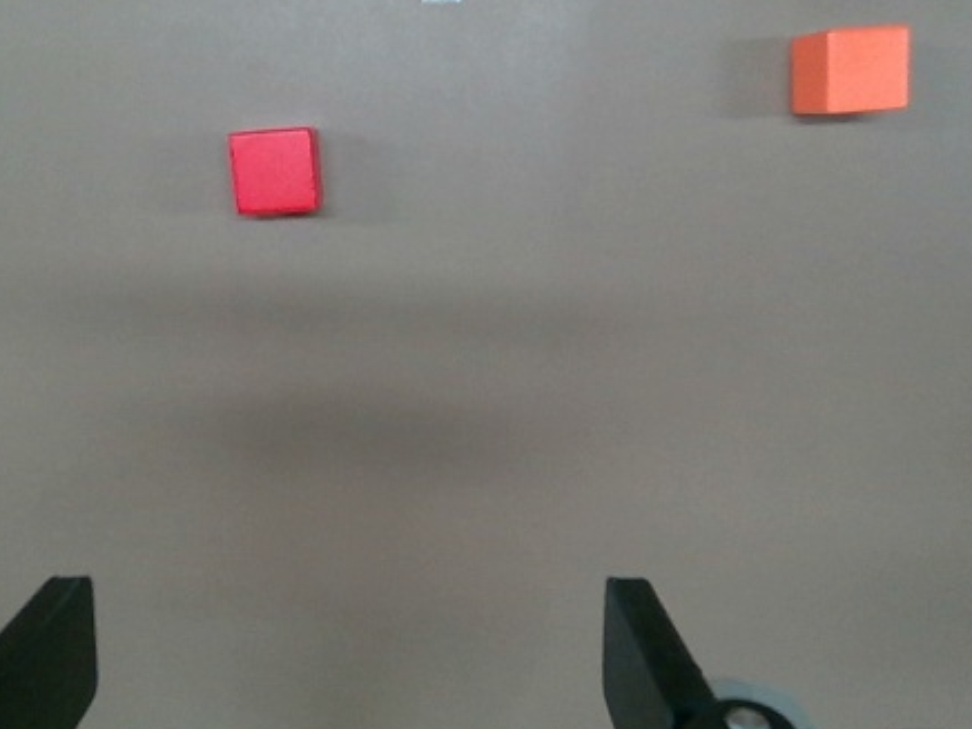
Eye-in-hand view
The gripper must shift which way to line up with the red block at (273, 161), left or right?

That's left.

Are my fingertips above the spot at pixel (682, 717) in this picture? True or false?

True.

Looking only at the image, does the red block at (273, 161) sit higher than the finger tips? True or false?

True.

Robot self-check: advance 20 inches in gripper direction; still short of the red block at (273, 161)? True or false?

False.

